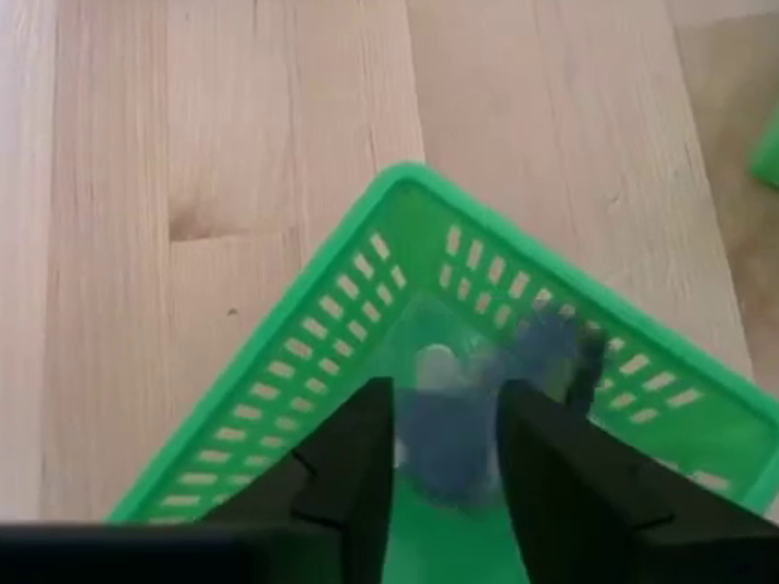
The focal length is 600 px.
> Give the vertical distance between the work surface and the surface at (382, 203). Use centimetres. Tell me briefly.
The surface at (382, 203) is 6.0 centimeters above the work surface.
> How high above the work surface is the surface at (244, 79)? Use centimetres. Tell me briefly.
The surface at (244, 79) is 0.0 centimeters above the work surface.
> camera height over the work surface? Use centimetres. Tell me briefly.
The lens's height over the work surface is 19.5 centimeters.
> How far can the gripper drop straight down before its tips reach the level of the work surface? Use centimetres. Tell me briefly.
The tool tip's height over the work surface is 8.4 centimeters.
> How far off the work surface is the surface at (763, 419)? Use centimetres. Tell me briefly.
Relative to the work surface, the height of the surface at (763, 419) is 5.8 centimeters.
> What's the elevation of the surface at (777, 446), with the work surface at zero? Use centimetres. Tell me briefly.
Measured up from the work surface, the surface at (777, 446) is at 6.1 centimeters.
